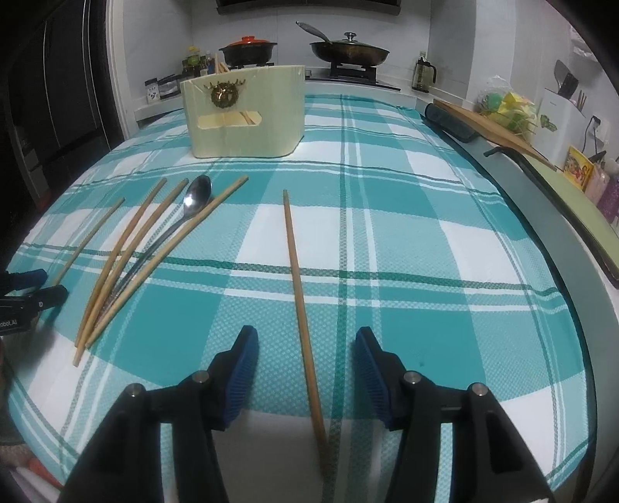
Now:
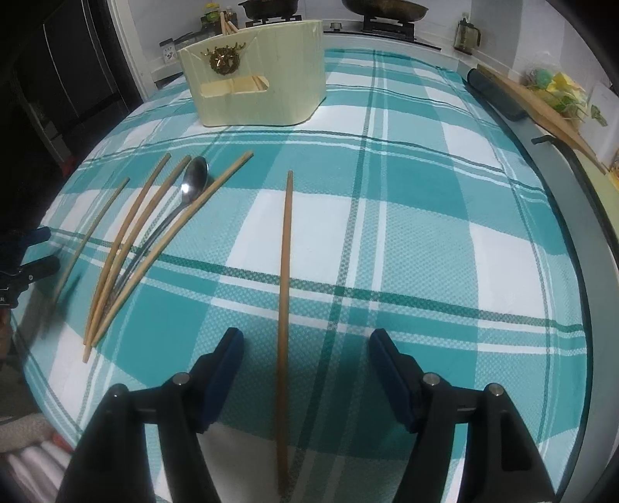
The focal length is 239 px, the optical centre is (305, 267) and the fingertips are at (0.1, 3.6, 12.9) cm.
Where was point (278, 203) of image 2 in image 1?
[278, 214]
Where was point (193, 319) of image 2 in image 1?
[205, 309]
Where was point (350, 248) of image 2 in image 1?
[346, 243]
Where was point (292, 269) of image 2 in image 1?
[299, 260]
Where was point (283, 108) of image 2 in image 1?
[272, 142]
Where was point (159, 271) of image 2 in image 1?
[165, 272]
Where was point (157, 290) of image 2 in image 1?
[164, 288]
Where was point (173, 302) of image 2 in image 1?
[183, 297]
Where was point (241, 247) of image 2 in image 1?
[250, 246]
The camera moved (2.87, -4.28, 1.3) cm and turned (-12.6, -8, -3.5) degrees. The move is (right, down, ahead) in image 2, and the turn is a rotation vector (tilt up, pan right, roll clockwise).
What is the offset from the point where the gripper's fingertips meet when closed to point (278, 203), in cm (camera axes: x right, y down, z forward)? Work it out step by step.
Same point in image 1: (278, 214)
Lens distortion: small
Without the rotation = (278, 214) rotated by (12.6, 8, 3.5) degrees = (316, 155)
Shift in y = 155 - 203 = -48 px
Pixels from centre = 155 - 267 = -112 px
Depth = (focal length * move down - pixels from centre * move ahead) / shift = (239 * (-4.28) - (-112) * 1.3) / (-48) = (-1022.92 - (-145.6)) / (-48) = -877.32 / (-48) = 18.3 cm
Right of the camera ≈ -2.1 cm
Down from the camera ≈ -5.1 cm
From the fingertips = (right, down, depth) - fingertips = (-2.1, -5.1, 18.3) - (0.1, 3.6, 12.9) = (-2.2, -8.7, 5.4) cm
Would closing now pinch that exact spot? no
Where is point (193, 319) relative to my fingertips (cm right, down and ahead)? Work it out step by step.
Same point in image 1: (205, 309)
Lens distortion: small
Without the rotation = (205, 309) rotated by (12.6, 8, 3.5) degrees = (243, 250)
Shift in y = 250 - 319 = -69 px
Pixels from centre = 250 - 267 = -17 px
Depth = (focal length * move down - pixels from centre * move ahead) / shift = (239 * (-4.28) - (-17) * 1.3) / (-69) = (-1022.92 - (-22.1)) / (-69) = -1000.82 / (-69) = 14.5 cm
Right of the camera ≈ -7.6 cm
Down from the camera ≈ 3.5 cm
From the fingertips = (right, down, depth) - fingertips = (-7.6, 3.5, 14.5) - (0.1, 3.6, 12.9) = (-7.7, -0.1, 1.6) cm
Would closing now pinch that exact spot? no
